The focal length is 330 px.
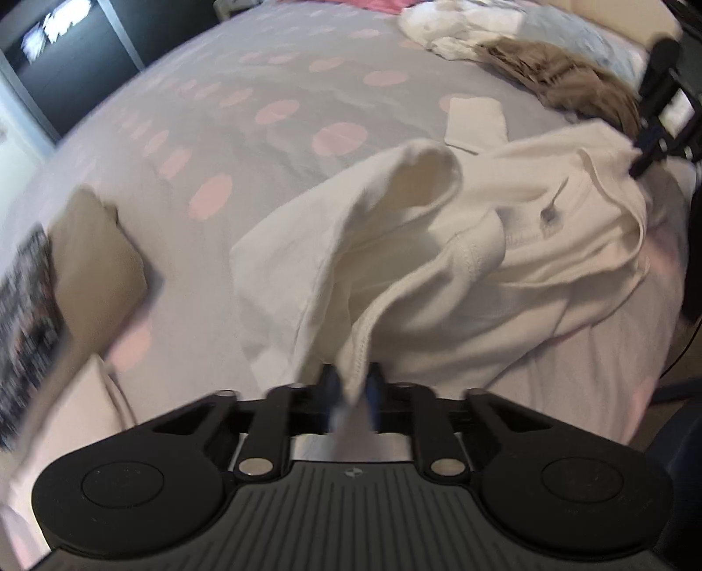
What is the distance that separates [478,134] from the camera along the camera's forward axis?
13.29 inches

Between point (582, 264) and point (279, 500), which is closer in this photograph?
point (279, 500)

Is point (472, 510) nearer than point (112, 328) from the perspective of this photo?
Yes

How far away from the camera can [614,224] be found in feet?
0.559

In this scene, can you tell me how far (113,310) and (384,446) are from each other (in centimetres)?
28.5

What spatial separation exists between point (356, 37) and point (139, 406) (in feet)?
2.572

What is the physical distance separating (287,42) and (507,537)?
0.926 meters

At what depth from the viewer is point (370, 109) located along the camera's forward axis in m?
0.398

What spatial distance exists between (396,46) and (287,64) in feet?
0.743

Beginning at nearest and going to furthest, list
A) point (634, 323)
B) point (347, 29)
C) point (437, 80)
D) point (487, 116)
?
point (634, 323) < point (487, 116) < point (437, 80) < point (347, 29)

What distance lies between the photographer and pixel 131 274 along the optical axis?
275 mm

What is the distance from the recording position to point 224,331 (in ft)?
0.886

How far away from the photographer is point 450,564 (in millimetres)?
36

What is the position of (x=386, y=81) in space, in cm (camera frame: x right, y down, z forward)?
(5.1, -33.1, 43.3)

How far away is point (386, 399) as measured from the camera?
9.9 centimetres

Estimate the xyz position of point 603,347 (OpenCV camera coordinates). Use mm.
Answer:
(206, 44, 211)

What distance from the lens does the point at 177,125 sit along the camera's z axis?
1.675 feet

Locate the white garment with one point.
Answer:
(504, 272)
